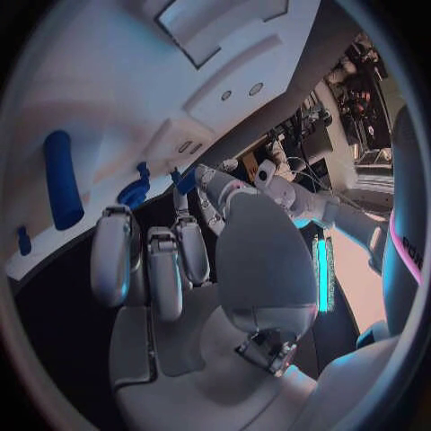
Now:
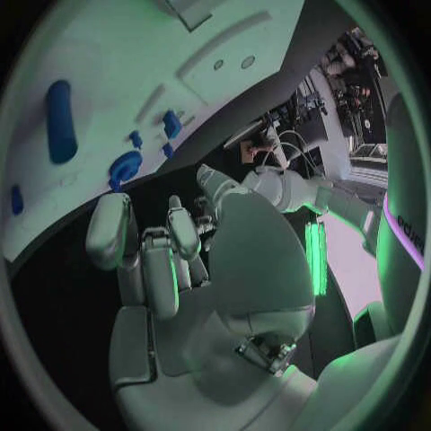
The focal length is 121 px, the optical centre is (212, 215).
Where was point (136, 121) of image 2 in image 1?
[143, 154]
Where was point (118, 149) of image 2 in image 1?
[125, 180]
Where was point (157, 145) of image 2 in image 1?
[165, 173]
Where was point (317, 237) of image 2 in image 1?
[324, 252]
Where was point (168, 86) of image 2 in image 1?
[175, 120]
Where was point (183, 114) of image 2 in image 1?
[190, 143]
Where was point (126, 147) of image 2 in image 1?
[133, 177]
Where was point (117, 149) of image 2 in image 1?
[124, 180]
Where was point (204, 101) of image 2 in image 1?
[211, 129]
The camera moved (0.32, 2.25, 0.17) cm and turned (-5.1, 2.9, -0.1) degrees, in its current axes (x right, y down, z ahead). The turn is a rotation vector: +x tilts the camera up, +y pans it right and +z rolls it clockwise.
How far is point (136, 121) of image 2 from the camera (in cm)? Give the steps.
Match in image 1: (143, 154)
Lens distortion: too large to triangulate
Depth ≈ 11.8 cm
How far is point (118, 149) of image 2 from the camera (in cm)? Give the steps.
Match in image 1: (125, 180)
Lens distortion: too large to triangulate
Depth ≈ 13.3 cm
